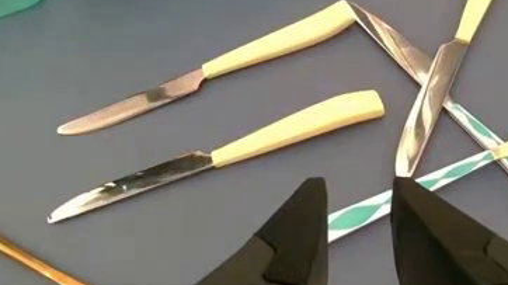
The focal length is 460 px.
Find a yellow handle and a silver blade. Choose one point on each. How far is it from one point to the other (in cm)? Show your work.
Yellow handle: at (357, 107), depth ≈ 27.9 cm
Silver blade: at (191, 163), depth ≈ 28.3 cm
Gap in the image plane ≈ 10.8 cm
Depth gap = 28.3 - 27.9 = 0.4 cm
Distance = sqrt(gap in the image plane^2 + depth gap^2) = sqrt(10.8^2 + 0.4^2) = 10.8 cm
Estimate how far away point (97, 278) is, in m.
0.259
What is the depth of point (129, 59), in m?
0.335
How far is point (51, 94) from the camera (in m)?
0.328
